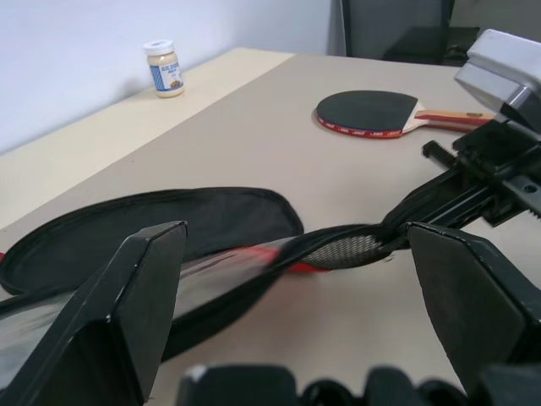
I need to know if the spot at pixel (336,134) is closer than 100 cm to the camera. yes
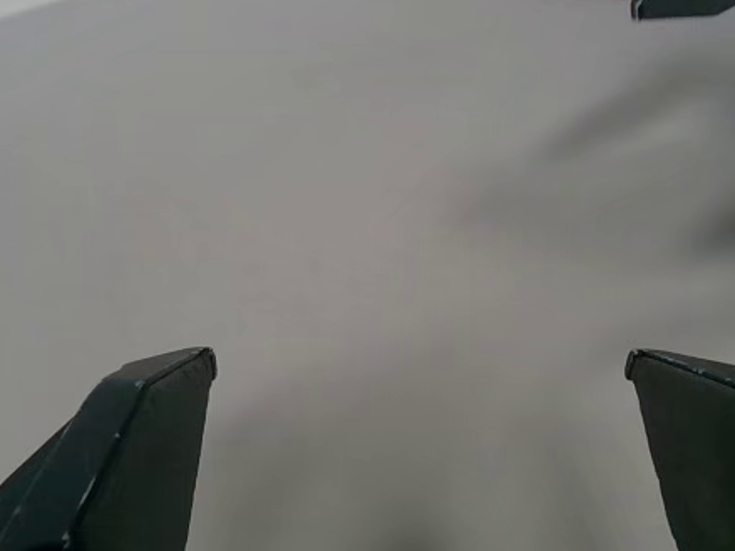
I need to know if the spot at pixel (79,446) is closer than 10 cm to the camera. yes
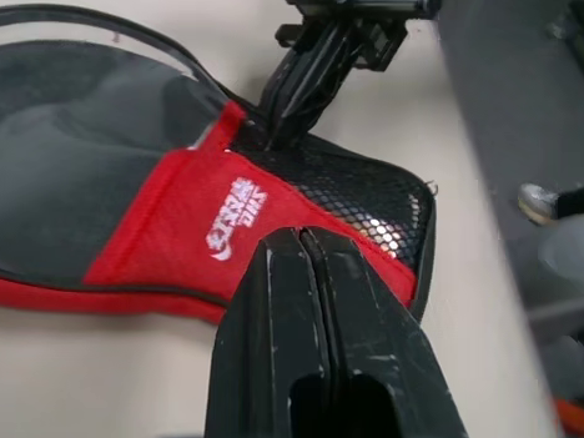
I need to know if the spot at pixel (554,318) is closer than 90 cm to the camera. yes
